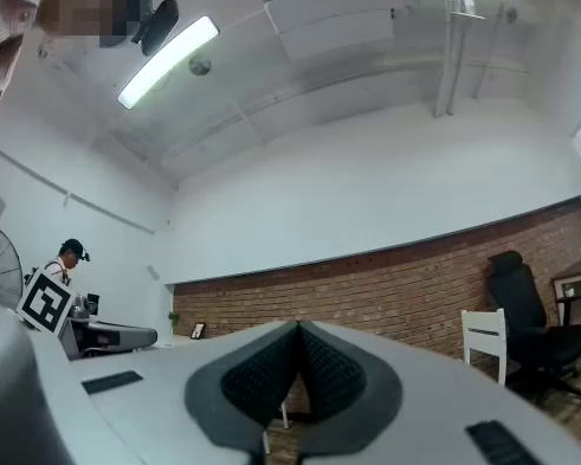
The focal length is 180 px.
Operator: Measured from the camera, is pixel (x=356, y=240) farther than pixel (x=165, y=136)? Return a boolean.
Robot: False
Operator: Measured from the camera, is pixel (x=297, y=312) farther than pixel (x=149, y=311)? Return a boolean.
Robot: False
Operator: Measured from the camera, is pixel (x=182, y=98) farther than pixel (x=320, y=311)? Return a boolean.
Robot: True
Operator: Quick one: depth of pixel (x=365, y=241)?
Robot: 136 centimeters.
